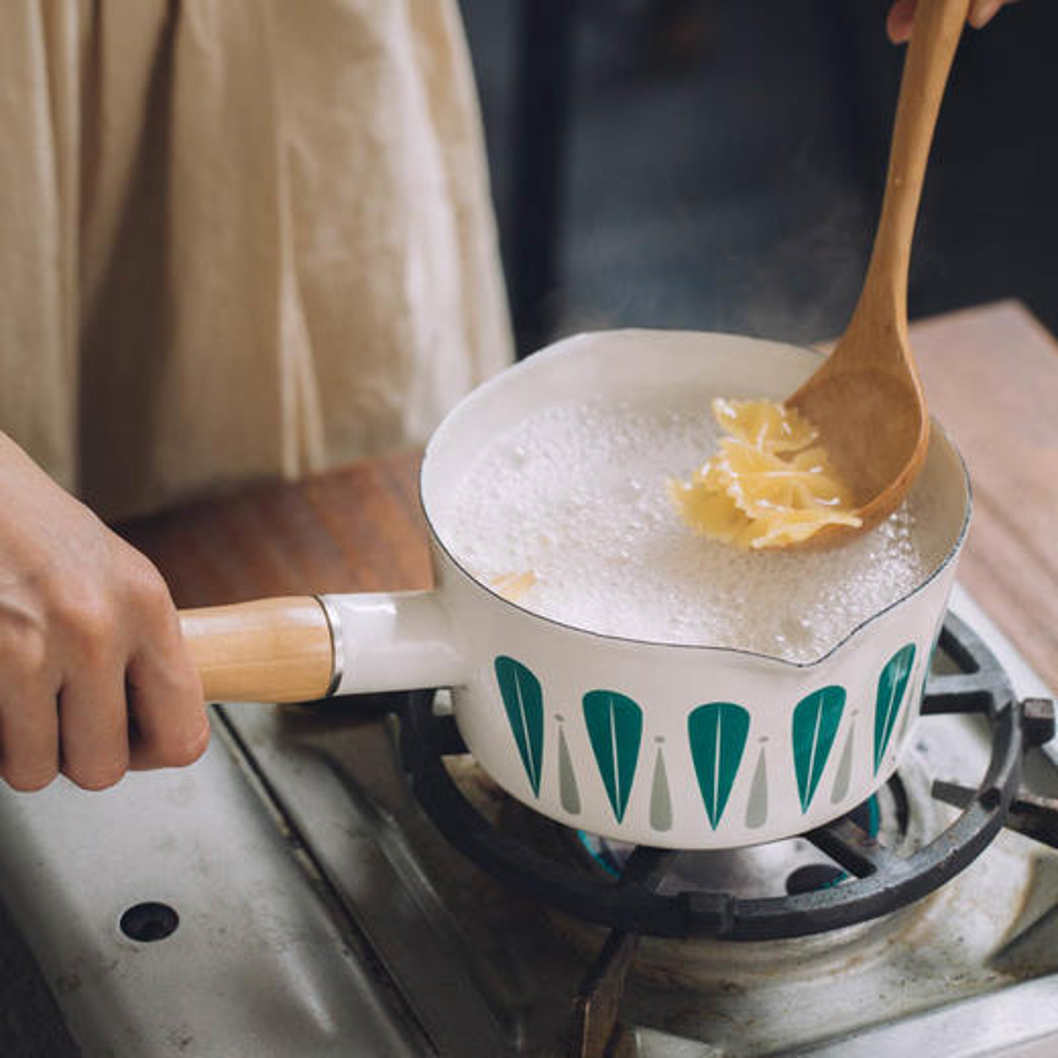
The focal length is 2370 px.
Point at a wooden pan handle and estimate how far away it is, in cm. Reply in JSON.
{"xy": [261, 650], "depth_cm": 68.9}
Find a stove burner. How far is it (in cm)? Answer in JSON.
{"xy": [731, 910], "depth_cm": 70.2}
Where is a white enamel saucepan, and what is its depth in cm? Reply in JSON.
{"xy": [603, 686], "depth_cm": 67.2}
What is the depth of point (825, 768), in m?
0.698
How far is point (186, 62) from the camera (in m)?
0.919
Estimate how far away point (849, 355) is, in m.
0.764
